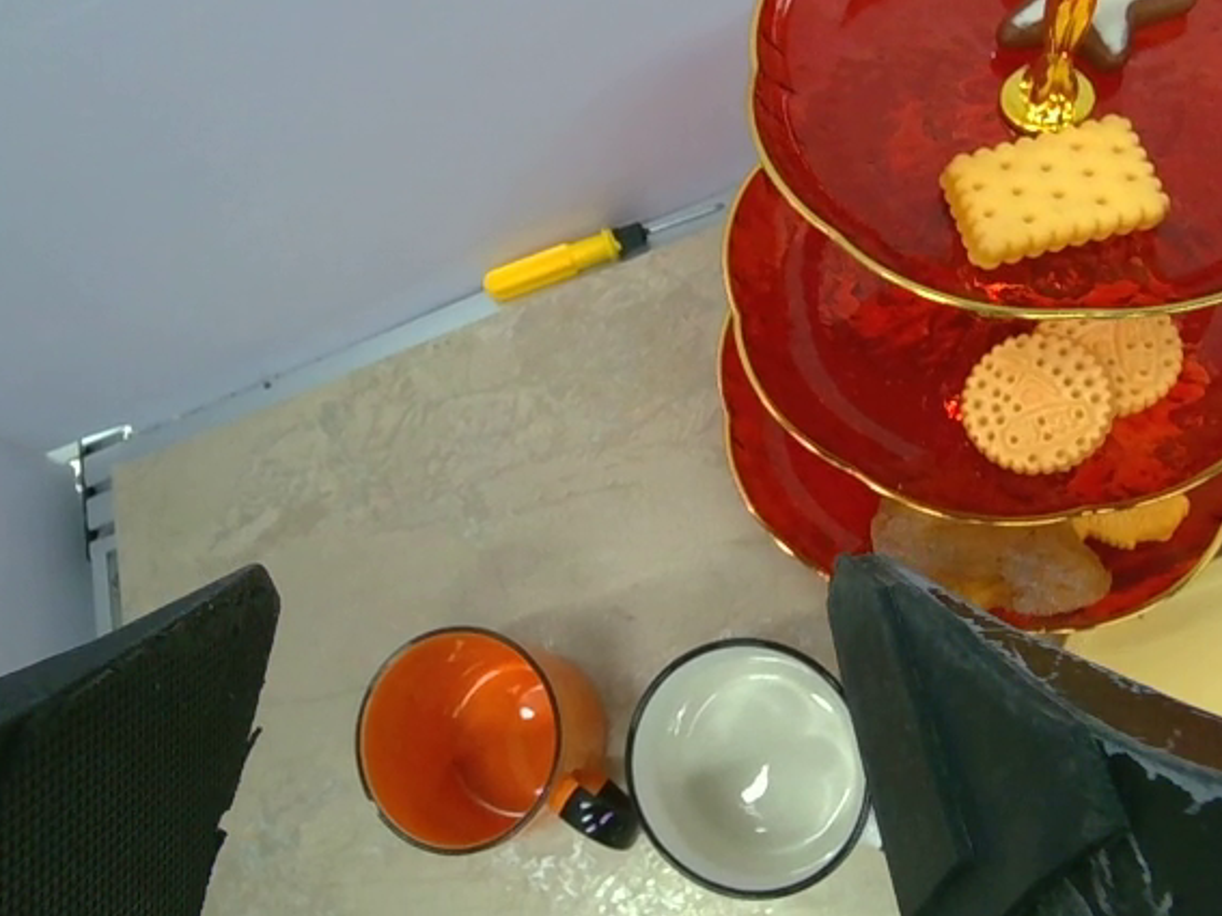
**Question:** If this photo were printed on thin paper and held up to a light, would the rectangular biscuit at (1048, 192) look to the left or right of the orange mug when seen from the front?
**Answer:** right

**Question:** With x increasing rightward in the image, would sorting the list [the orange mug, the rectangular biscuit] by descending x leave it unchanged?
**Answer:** no

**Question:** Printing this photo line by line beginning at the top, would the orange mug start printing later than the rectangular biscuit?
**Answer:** yes

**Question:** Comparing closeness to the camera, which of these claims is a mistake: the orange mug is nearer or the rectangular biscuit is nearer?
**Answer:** the orange mug is nearer

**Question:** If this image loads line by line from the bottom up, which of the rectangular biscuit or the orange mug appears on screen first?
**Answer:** the orange mug

